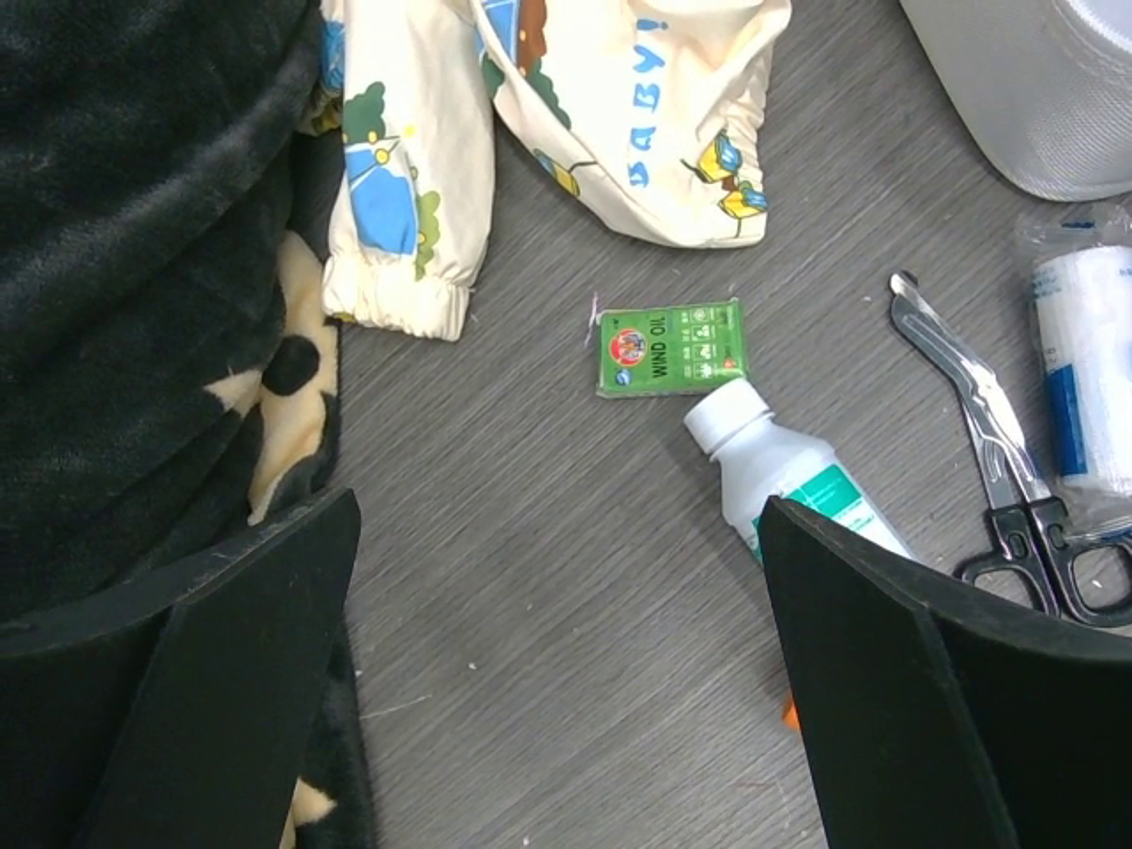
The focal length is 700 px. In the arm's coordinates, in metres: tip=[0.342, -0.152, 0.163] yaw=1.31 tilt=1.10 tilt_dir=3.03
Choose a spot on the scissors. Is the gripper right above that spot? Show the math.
Scissors: at (1035, 540)
Where the gripper would land: (656, 533)
Gap right in the picture ≈ 0.137 m
Gap up in the picture ≈ -0.003 m
Picture right, in the arm's axes = (cos(yaw), sin(yaw)) = (cos(1.31), sin(1.31)) = (0.258, 0.966)
Picture up, in the arm's axes = (-sin(yaw), cos(yaw)) = (-0.966, 0.258)
Move = gap right × picture right + gap up × picture up = 0.137 × (0.258, 0.966) + (-0.003) × (-0.966, 0.258) = (0.038, 0.132) m
New position = tip + move = (0.342, -0.152) + (0.038, 0.132) = (0.380, -0.020) m
Length of the move = √(0.038² + 0.132²) = 0.137 m
Lined up (within 0.02 m)? 0.137 ≥ 0.02, so no
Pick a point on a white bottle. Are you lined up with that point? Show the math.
White bottle: at (764, 458)
Where the gripper would land: (656, 533)
Gap right in the picture ≈ 0.045 m
Gap up in the picture ≈ 0.023 m
Picture right, in the arm's axes = (cos(yaw), sin(yaw)) = (cos(1.31), sin(1.31)) = (0.258, 0.966)
Picture up, in the arm's axes = (-sin(yaw), cos(yaw)) = (-0.966, 0.258)
Move = gap right × picture right + gap up × picture up = 0.045 × (0.258, 0.966) + 0.023 × (-0.966, 0.258) = (-0.011, 0.049) m
New position = tip + move = (0.342, -0.152) + (-0.011, 0.049) = (0.331, -0.103) m
Length of the move = √((-0.011)² + 0.049²) = 0.050 m
Lined up (within 0.02 m)? 0.050 ≥ 0.02, so no
